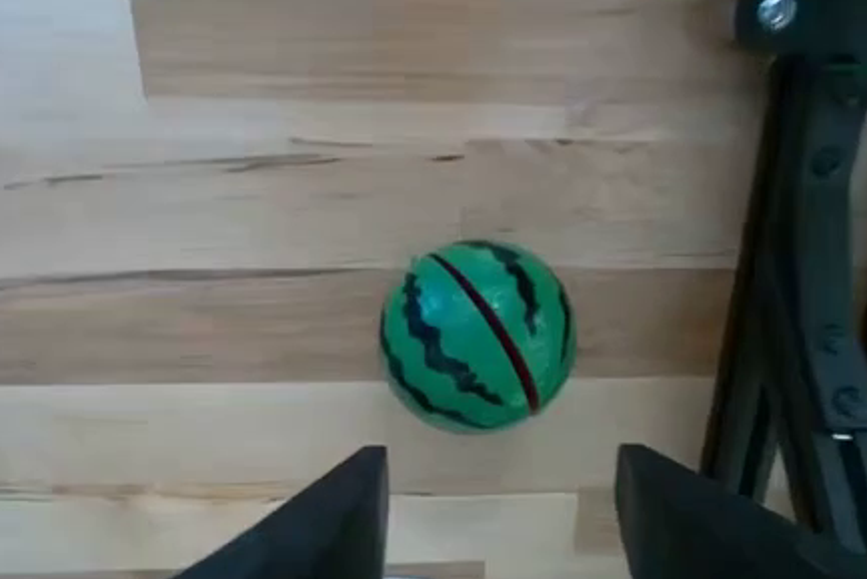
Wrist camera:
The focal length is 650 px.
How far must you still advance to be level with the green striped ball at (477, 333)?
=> Moving straight along its axis, the tool tip reaches the level of the green striped ball at (477, 333) after 0.075 m.
